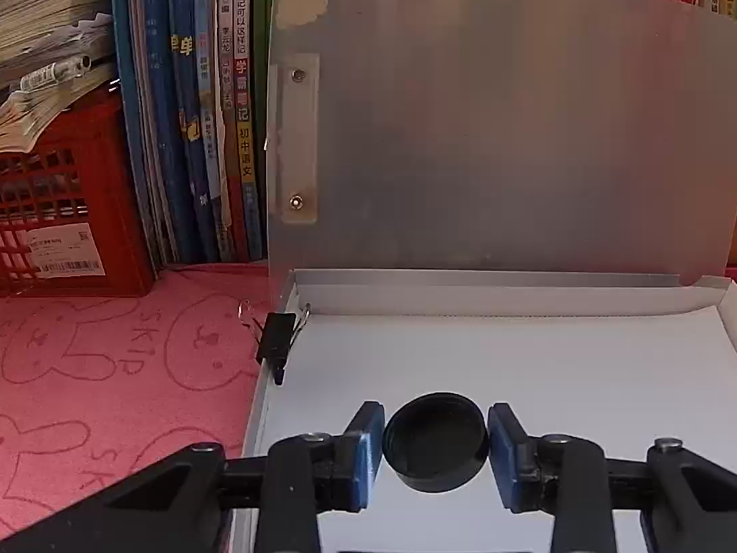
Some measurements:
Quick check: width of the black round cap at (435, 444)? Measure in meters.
The width across the black round cap at (435, 444) works out to 0.031 meters.
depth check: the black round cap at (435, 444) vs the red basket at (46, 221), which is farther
Of the black round cap at (435, 444) and the red basket at (46, 221), the one with the larger depth is the red basket.
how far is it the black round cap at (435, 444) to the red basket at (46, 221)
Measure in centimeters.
Measured in 3D, the distance from the black round cap at (435, 444) to the red basket at (46, 221) is 30.3 centimeters.
